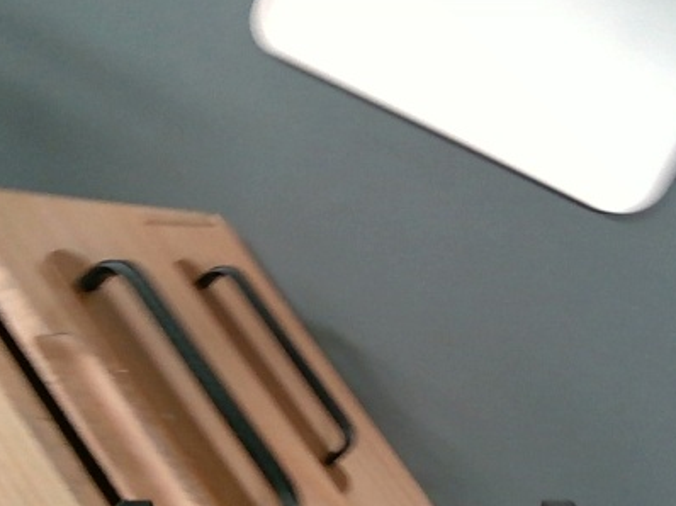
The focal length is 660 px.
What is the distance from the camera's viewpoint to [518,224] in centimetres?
53.9

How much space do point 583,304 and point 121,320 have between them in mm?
358

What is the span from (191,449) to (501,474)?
1.047ft

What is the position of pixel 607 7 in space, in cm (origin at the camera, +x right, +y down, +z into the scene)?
(21.4, -19.5, 51.5)

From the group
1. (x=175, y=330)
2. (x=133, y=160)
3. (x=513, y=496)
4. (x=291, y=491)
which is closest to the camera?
(x=291, y=491)

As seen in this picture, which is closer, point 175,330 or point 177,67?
point 175,330

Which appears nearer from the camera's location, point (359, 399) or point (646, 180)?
point (646, 180)

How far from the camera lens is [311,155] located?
0.59 meters

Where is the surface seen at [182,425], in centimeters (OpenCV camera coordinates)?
(-8.0, 9.0, 34.0)

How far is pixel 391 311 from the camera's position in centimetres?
57.5

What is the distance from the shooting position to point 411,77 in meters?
0.56

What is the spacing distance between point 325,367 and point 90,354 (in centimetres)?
29.7

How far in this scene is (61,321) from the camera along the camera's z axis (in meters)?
0.32

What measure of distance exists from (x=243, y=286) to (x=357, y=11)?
0.26 meters

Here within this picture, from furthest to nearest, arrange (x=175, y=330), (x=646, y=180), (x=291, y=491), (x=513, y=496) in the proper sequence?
(x=513, y=496) → (x=646, y=180) → (x=175, y=330) → (x=291, y=491)

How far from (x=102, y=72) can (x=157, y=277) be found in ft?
1.04

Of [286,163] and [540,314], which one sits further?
[286,163]

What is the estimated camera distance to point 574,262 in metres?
0.53

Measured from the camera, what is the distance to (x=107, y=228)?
42.5 cm

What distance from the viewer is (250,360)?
0.47m

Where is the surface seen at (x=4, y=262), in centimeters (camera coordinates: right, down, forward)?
(-15.6, 0.5, 31.6)

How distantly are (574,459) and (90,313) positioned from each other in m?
0.40

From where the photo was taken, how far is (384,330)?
1.895 ft
